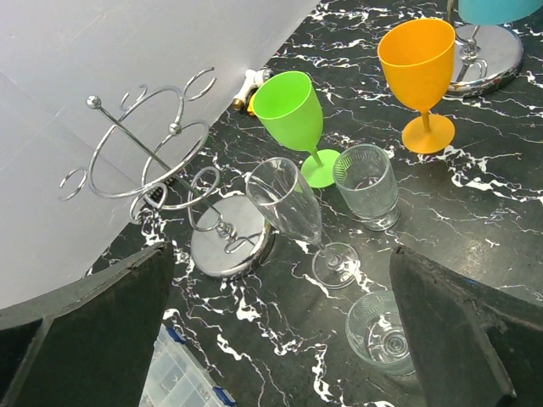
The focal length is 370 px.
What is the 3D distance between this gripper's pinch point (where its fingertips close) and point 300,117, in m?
0.334

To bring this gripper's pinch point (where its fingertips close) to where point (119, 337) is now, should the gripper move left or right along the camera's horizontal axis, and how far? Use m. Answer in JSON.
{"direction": "left", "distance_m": 0.046}

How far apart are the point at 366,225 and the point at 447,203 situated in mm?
109

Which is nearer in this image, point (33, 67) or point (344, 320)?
point (344, 320)

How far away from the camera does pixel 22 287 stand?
2.136ft

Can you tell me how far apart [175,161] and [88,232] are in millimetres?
212

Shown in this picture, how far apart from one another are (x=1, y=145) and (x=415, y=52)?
0.598 meters

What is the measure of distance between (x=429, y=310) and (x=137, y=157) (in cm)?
67.8

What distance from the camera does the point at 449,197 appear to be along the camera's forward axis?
0.476 m

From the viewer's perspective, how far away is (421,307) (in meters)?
0.114

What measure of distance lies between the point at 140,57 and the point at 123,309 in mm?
630

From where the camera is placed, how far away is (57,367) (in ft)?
0.251

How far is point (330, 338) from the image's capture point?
45.2 cm

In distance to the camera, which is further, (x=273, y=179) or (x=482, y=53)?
(x=482, y=53)

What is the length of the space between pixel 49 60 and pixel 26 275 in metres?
0.363

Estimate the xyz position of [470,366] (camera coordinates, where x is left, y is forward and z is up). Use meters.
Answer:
(-0.047, 0.084, -0.039)

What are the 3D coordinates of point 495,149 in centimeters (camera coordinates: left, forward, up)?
(-30.3, 48.2, 7.3)

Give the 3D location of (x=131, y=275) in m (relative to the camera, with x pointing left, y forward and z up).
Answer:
(0.042, 0.112, -0.022)

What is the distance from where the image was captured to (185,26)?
0.672 meters

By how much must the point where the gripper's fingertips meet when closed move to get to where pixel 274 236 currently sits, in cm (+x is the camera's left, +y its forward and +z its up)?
(-0.2, 41.8, -3.3)

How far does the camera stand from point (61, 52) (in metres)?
0.561

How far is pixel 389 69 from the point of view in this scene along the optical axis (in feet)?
1.386

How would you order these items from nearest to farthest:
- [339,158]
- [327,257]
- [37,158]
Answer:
[339,158] < [327,257] < [37,158]

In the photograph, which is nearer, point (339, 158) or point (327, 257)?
point (339, 158)

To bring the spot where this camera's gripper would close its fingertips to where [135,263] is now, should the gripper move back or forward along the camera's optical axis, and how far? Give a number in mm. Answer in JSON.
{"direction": "back", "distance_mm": 30}

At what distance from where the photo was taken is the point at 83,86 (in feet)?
1.961

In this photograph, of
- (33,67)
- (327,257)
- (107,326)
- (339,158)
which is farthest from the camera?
(33,67)
